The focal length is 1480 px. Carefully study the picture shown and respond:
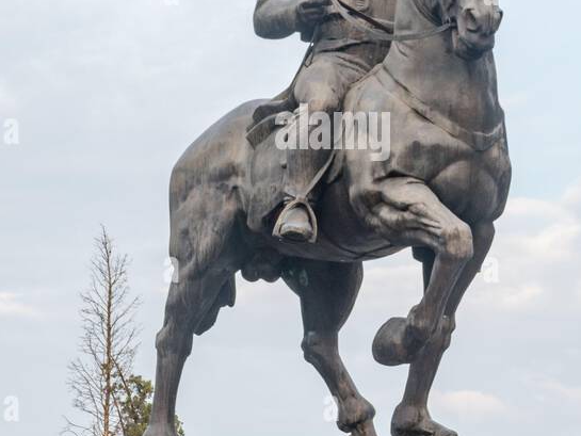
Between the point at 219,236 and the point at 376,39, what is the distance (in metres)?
1.45

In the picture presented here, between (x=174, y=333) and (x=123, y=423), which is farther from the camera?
(x=123, y=423)

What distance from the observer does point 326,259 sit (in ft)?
27.6

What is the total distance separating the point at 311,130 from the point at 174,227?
148cm

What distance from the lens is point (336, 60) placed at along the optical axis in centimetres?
827

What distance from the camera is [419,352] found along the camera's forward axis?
779 cm

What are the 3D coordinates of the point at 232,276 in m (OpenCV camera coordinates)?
(-0.35, 0.35, 8.95)

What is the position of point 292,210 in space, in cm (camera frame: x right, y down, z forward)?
(1, -4, 775)

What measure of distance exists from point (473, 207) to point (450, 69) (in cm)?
73

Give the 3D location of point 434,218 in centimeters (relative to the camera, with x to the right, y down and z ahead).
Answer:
(71, 0, 734)

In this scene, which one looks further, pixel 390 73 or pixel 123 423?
pixel 123 423

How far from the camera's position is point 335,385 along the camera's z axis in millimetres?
8537

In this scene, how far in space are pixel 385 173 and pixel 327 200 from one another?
0.50m

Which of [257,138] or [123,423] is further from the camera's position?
[123,423]

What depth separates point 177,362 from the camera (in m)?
8.97

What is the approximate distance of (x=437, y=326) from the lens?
7.64 m

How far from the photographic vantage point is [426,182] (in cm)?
759

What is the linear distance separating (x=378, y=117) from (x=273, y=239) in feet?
3.68

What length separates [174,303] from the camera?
8929 millimetres

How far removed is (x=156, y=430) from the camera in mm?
8880

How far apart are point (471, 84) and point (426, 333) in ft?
4.27

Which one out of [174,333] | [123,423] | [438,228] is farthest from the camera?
[123,423]

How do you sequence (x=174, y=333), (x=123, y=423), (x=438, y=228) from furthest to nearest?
(x=123, y=423), (x=174, y=333), (x=438, y=228)
